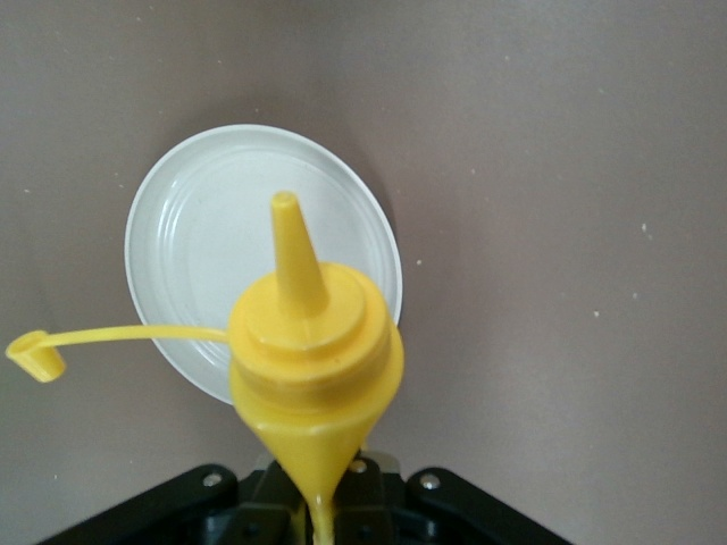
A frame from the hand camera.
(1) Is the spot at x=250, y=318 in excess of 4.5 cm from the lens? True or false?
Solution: true
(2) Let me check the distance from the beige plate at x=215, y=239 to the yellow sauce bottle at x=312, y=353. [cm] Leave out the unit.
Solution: 24.2
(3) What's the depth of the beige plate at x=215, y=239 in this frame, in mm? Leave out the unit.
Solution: 307
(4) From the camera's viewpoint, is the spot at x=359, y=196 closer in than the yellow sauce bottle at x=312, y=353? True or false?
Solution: false
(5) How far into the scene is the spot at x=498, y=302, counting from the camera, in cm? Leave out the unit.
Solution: 28.7
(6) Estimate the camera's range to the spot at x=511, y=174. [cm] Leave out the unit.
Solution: 26.2
